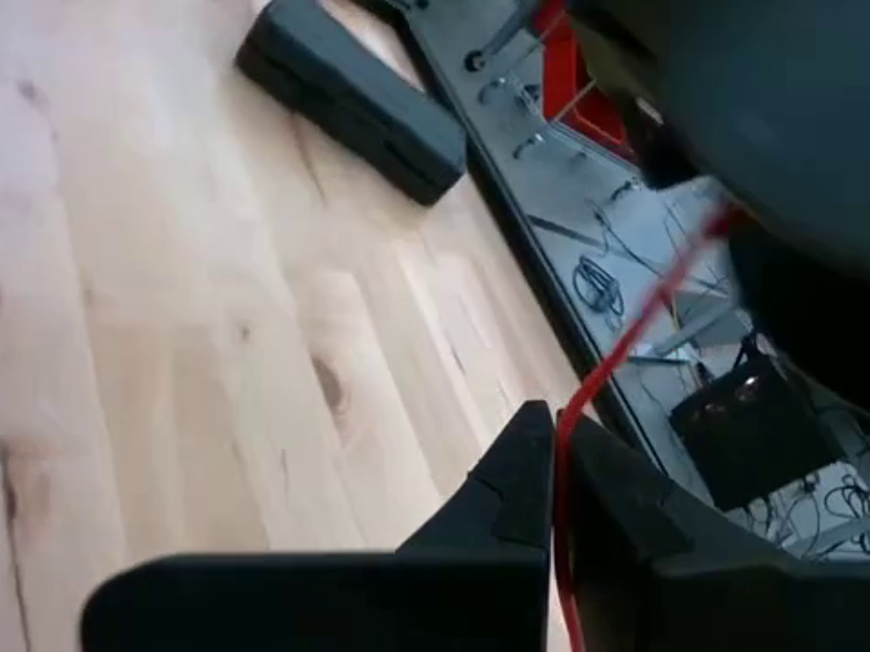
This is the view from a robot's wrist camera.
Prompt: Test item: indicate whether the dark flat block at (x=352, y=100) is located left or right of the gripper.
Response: Pretty sure it's left.

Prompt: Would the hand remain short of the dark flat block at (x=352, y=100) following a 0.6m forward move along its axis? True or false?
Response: False

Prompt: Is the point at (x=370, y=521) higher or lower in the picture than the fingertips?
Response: In the picture, the point at (x=370, y=521) appears lower than the fingertips.

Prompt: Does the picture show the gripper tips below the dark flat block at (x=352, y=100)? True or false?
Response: True.

